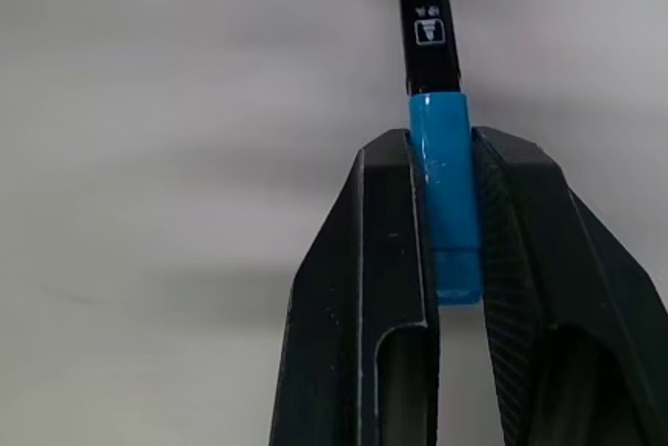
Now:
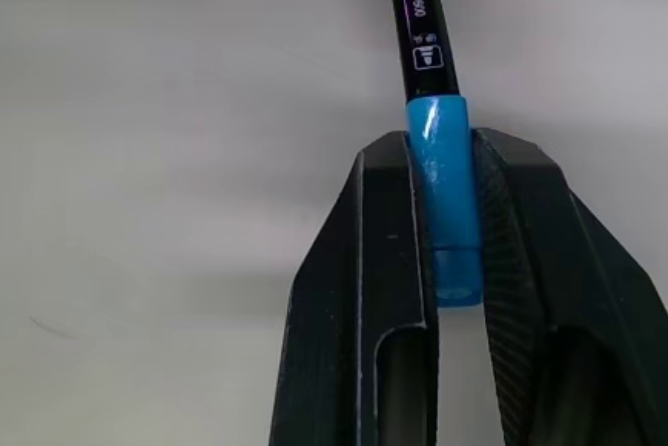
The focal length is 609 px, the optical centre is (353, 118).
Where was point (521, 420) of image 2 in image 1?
on the gripper
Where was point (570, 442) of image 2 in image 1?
on the gripper
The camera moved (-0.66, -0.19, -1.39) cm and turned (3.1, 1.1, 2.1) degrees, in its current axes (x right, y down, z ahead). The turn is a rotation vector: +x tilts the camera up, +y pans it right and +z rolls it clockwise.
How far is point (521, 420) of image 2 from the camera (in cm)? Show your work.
Same point in image 1: it moves with the camera, so can't triangulate
Depth by eye ≈ 6.7 cm
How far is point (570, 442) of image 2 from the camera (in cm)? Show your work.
Same point in image 1: it moves with the camera, so can't triangulate
Depth by eye ≈ 6.4 cm
